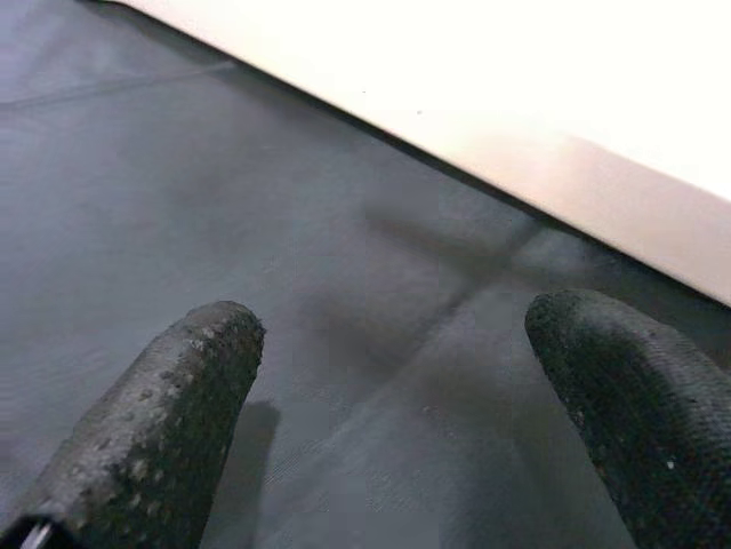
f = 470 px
* **measured depth of pixel 458,193:** 18 cm.
* **distance from camera to pixel 146,268:** 15 cm.
* **pixel 146,268 to pixel 26,365 straight line:** 4 cm.
* **measured depth of pixel 547,327:** 9 cm.
* **camera-to-pixel 70,380 distance:** 12 cm.
* **depth at pixel 26,365:** 12 cm.
* **measured depth of pixel 80,309:** 14 cm.
* **pixel 456,264 depth:** 16 cm.
